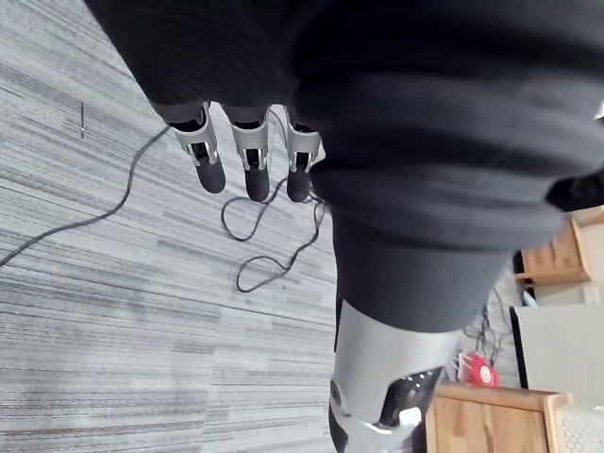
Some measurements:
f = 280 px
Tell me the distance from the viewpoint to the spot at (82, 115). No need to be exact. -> 58 cm, roughly.
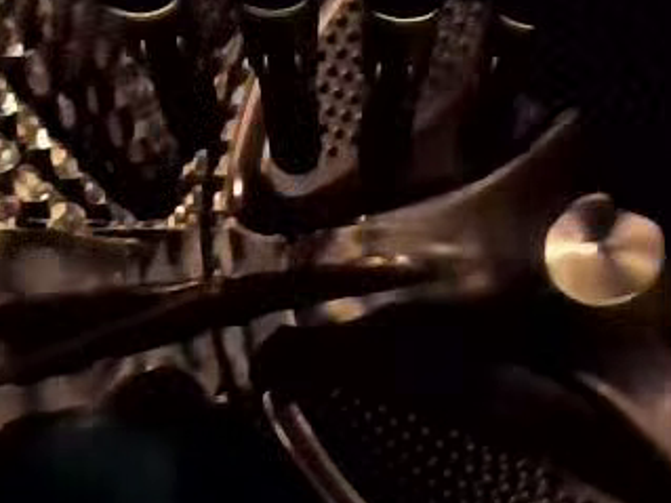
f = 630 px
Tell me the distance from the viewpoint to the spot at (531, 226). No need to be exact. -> 13 cm, roughly.
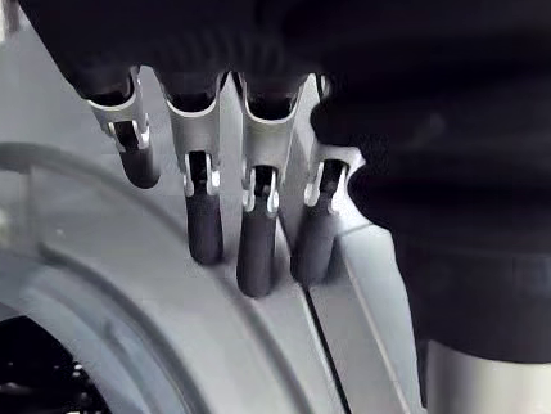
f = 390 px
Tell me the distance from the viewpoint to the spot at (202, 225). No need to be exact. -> 15 cm, roughly.
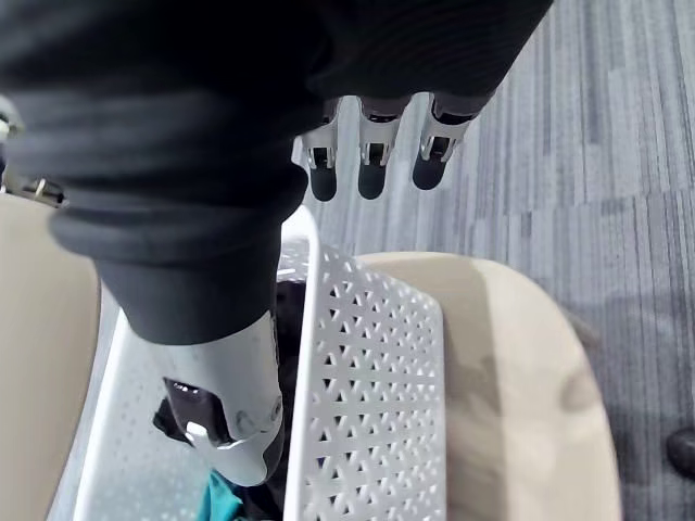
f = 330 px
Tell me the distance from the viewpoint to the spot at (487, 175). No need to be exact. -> 71 cm, roughly.
